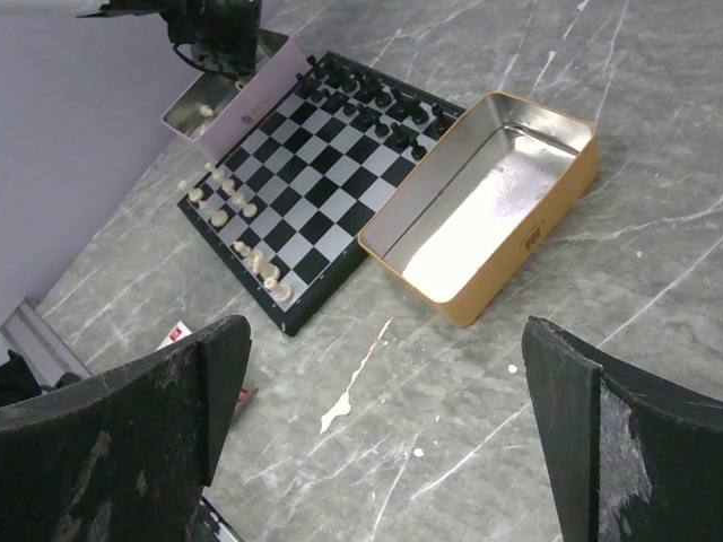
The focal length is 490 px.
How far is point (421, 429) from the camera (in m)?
0.375
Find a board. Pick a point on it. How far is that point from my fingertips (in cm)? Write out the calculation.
Where the fingertips would meet: at (384, 330), depth ≈ 14.9 cm
Board: at (315, 168), depth ≈ 54.0 cm
Forward = object depth − fingertip depth = 54.0 − 14.9 = 39.1 cm
Right of the fingertips ≈ -9.0 cm
Down from the fingertips ≈ -12.9 cm
Distance = √(forward² + right² + down²) = √(39.1² + (-9.0)² + (-12.9)²) = 42.1 cm
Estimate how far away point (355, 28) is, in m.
0.675
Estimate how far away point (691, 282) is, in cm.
34.7
